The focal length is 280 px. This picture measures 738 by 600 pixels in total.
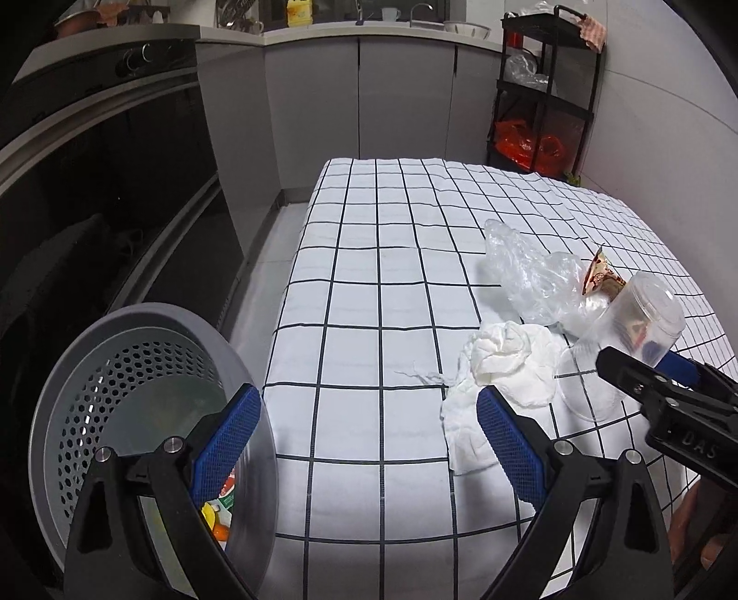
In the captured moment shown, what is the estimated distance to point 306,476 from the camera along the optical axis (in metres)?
0.133

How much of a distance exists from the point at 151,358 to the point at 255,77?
0.977 m

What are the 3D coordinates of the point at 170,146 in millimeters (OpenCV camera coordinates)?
(-383, -312, 374)

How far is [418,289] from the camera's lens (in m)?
0.229

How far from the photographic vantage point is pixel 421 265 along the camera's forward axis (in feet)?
0.819

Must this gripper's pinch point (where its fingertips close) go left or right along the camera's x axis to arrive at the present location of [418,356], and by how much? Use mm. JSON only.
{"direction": "right", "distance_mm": 33}

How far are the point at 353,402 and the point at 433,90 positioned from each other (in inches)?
44.18

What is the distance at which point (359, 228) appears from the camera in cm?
28.9

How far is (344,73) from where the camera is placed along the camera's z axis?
76.6cm

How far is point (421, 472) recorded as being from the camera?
137mm

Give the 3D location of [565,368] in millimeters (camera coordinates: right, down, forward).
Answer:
(150, 46, 177)

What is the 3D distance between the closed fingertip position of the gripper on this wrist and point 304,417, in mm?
55

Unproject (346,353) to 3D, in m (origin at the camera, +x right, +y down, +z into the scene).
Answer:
(-0.016, 0.030, 0.188)

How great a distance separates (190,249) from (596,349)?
68.6 centimetres

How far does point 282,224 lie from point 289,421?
42.15 inches

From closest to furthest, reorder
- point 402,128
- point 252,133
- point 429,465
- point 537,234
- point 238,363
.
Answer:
point 429,465, point 238,363, point 537,234, point 252,133, point 402,128

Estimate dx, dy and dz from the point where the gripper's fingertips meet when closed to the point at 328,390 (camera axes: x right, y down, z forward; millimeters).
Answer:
(-25, 16, 39)

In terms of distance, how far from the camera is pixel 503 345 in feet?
0.548

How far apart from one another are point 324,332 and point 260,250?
2.886ft

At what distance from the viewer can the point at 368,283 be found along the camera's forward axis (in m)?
0.234

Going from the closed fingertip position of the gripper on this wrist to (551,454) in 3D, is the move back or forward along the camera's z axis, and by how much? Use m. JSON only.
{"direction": "back", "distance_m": 0.068}

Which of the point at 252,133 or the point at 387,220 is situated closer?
the point at 387,220

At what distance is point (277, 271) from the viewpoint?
903 millimetres

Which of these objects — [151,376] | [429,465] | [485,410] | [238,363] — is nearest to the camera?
[485,410]

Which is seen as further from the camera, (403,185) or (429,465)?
(403,185)

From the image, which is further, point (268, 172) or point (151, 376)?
point (268, 172)

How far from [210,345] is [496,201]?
38.0 centimetres
